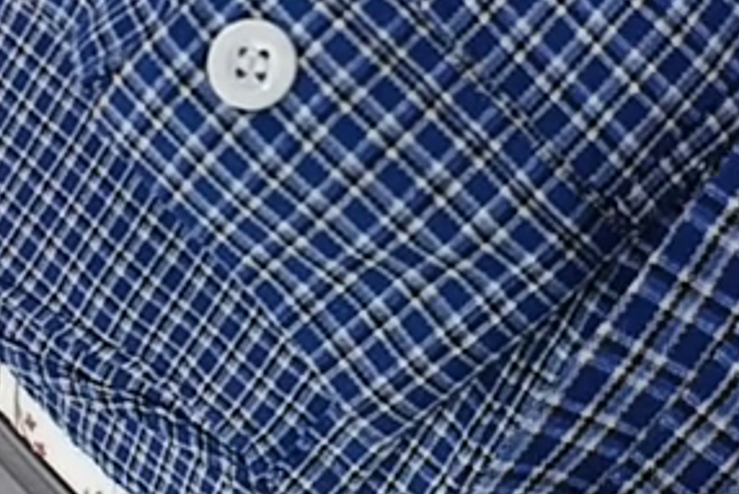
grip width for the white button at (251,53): 0.5 in.
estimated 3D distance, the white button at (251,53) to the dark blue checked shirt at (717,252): 2.7 in.
